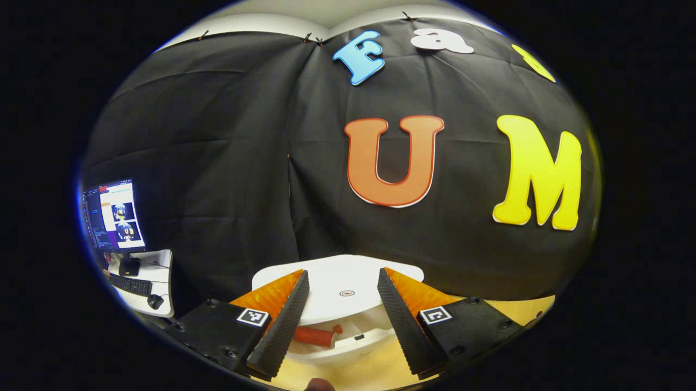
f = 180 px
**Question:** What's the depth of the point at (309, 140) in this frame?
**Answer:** 62.6 cm

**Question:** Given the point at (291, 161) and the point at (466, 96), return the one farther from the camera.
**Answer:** the point at (291, 161)

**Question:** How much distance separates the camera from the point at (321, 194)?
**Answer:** 64.4 cm

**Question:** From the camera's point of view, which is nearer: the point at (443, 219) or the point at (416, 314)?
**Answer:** the point at (416, 314)

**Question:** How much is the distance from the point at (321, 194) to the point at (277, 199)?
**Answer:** 20.2 cm

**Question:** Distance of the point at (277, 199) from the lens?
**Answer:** 69.2 cm

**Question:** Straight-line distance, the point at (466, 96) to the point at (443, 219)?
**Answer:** 39.8 cm

